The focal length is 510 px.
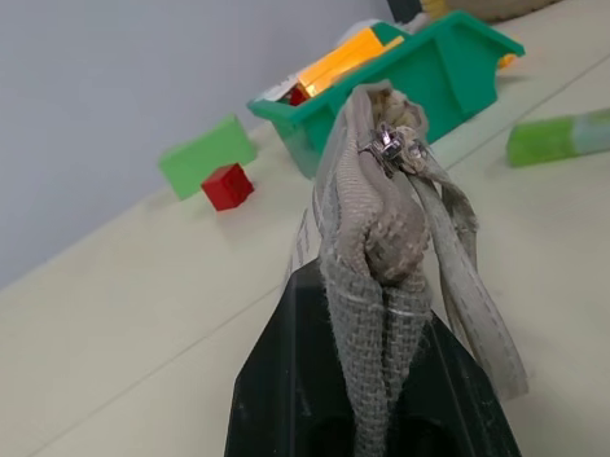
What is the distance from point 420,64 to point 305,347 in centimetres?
32.5

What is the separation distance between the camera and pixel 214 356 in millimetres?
280

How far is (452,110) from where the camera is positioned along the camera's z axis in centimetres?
37.5

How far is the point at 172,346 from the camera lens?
1.018ft

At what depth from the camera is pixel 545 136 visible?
27.4cm

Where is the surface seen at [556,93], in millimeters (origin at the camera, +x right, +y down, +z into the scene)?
(169, -91, 347)

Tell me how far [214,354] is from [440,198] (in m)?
0.208

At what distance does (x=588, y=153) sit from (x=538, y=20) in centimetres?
28.8

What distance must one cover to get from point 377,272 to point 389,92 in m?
0.081

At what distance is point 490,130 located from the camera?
1.155ft

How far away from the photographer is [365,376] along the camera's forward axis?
0.060 metres

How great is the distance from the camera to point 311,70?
0.382 metres

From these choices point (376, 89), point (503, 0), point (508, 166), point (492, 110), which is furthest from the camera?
point (503, 0)

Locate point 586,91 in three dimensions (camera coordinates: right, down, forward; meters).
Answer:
(0.179, -0.088, 0.329)

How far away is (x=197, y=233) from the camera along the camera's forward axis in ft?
1.506

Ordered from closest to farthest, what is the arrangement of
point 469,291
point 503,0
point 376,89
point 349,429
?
point 349,429
point 469,291
point 376,89
point 503,0

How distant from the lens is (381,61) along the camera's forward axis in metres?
0.342

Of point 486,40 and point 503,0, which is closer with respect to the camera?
point 486,40

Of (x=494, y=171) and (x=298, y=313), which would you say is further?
(x=494, y=171)

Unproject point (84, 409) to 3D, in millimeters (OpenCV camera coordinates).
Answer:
(-130, 108, 297)

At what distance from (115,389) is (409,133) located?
0.263m

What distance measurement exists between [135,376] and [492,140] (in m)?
0.270
